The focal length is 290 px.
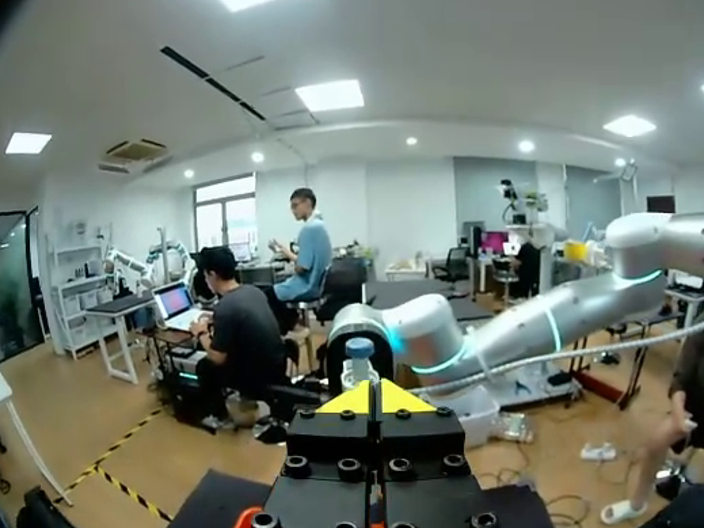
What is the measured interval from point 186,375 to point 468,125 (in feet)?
13.494

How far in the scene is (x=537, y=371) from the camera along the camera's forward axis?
1823 mm

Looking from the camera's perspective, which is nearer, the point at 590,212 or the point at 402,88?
the point at 402,88

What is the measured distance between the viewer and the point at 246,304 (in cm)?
146.6

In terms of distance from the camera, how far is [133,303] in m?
2.307

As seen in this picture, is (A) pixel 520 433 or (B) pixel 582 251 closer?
(A) pixel 520 433

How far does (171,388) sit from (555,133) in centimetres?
518.0

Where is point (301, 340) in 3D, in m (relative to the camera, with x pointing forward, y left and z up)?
(2.151, 0.392, -0.583)

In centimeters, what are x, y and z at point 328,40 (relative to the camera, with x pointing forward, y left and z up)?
(161.8, 20.2, 162.2)

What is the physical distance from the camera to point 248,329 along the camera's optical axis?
1.428m

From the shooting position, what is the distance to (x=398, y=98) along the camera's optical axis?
2.706 meters

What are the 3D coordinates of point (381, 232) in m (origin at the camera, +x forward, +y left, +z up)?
(4.979, -0.516, 0.543)

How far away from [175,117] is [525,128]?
13.873 ft

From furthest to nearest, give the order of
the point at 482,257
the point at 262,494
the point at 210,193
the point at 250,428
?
the point at 210,193 > the point at 482,257 > the point at 250,428 > the point at 262,494

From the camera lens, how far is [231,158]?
3964 millimetres

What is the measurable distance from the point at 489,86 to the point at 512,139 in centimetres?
164.7

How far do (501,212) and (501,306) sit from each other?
1894mm

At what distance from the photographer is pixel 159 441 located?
135.5 cm

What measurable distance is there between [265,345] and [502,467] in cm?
147.7

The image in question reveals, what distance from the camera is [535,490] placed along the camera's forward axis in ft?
1.105

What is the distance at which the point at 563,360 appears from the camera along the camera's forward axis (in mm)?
2087

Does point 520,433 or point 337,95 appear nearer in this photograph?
point 520,433

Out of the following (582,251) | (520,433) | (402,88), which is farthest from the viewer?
(582,251)
